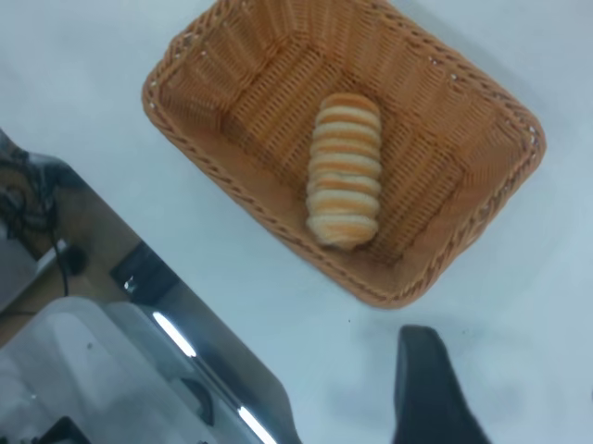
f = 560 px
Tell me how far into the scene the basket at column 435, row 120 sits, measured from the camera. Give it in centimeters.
Looks like 51.0 cm.

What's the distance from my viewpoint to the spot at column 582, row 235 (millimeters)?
I'd say 504 mm.

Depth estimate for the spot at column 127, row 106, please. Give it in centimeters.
Roughly 58.0 cm.

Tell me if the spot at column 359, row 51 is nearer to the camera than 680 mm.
yes

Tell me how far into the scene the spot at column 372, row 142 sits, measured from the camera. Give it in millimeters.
485 mm from the camera.

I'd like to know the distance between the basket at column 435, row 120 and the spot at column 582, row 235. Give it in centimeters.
I get 16.4 cm.

